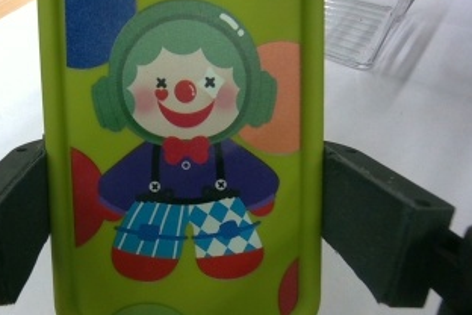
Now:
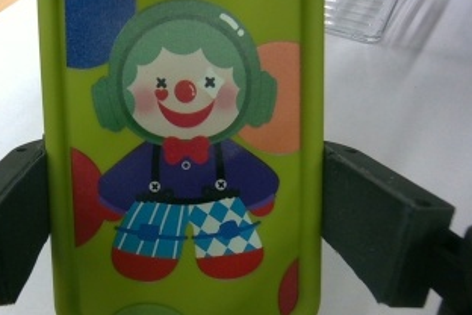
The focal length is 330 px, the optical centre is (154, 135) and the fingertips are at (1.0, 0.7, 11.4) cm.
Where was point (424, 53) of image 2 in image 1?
[409, 82]
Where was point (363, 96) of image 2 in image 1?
[354, 118]
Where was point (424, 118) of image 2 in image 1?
[408, 142]
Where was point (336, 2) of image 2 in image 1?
[331, 29]
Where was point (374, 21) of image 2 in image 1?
[365, 50]
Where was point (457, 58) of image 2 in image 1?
[439, 89]
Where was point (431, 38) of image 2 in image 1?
[416, 69]
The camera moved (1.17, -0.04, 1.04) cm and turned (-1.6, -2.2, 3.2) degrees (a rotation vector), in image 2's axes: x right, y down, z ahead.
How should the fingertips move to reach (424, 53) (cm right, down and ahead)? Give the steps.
Same point in image 1: (409, 82)
Lens distortion: small
With the camera's turn undone = (409, 82) rotated by (1.6, 2.2, -3.2) degrees = (428, 56)
Parallax in x = 428 − 424 = 4 px, too small to triangulate
Depth by eye ≈ 22.9 cm
Right of the camera ≈ 19.0 cm
Down from the camera ≈ -5.7 cm
Offset = (right, down, depth) − fingertips = (19.0, -5.7, 22.9) − (1.0, 0.7, 11.4) = (18.0, -6.4, 11.5) cm
Between the fingers? no
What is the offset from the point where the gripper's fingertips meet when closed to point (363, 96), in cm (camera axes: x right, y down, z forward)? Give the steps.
Same point in image 1: (354, 118)
Lens distortion: small
With the camera's turn undone = (354, 118) rotated by (1.6, 2.2, -3.2) degrees = (371, 96)
Parallax in x = 371 − 363 = 8 px, too small to triangulate
Depth by eye ≈ 21.7 cm
Right of the camera ≈ 13.9 cm
Down from the camera ≈ -2.6 cm
Offset = (right, down, depth) − fingertips = (13.9, -2.6, 21.7) − (1.0, 0.7, 11.4) = (12.9, -3.3, 10.3) cm
Between the fingers? no
